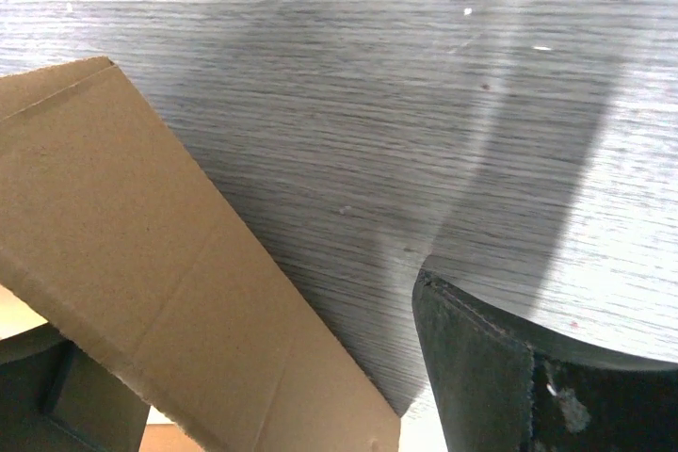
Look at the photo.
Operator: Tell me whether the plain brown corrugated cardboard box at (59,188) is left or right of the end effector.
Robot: left
